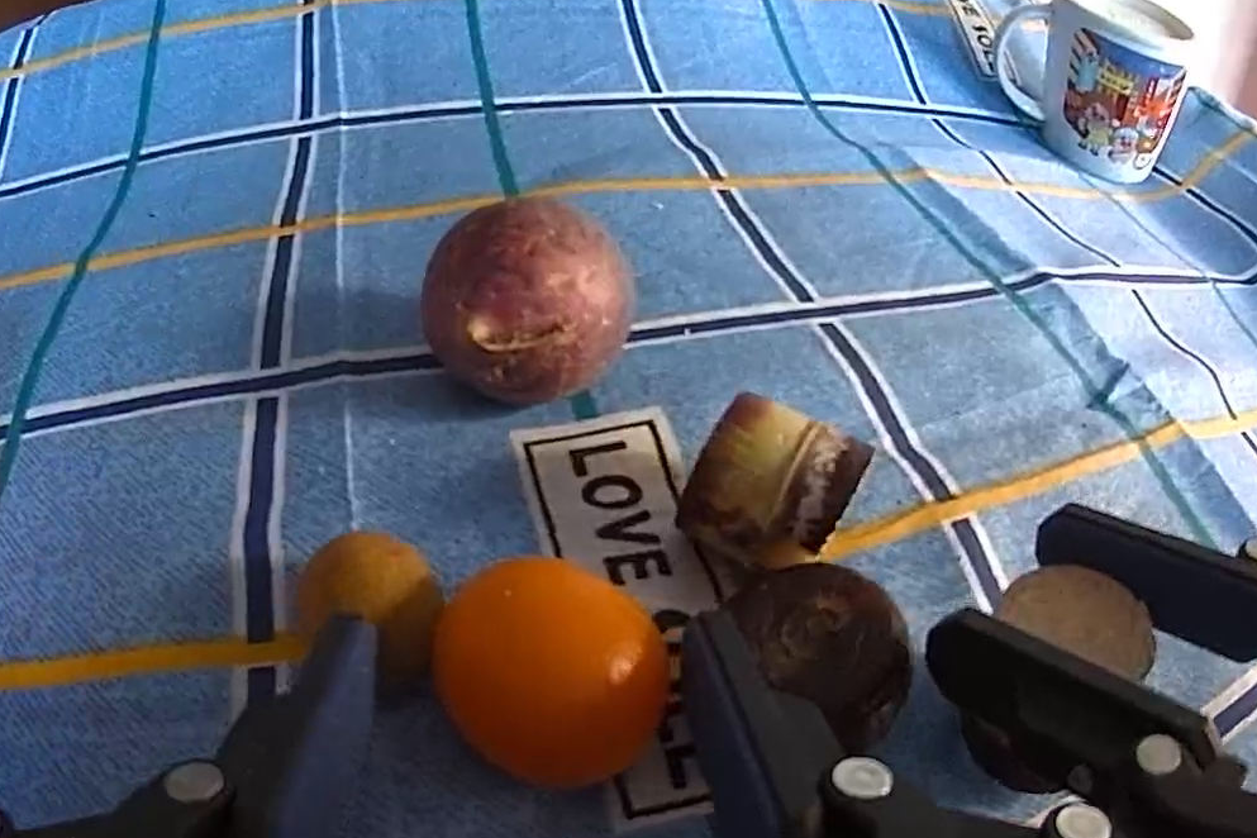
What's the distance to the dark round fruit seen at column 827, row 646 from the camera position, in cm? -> About 11.7 cm from the camera.
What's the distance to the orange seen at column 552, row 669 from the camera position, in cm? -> About 11.0 cm from the camera.
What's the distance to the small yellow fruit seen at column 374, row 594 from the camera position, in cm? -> About 12.7 cm from the camera.
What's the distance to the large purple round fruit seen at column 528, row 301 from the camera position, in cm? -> About 16.0 cm from the camera.
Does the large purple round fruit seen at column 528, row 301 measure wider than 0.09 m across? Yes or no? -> no
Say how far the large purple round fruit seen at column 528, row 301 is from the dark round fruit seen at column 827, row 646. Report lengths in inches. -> They're about 3.5 in apart.
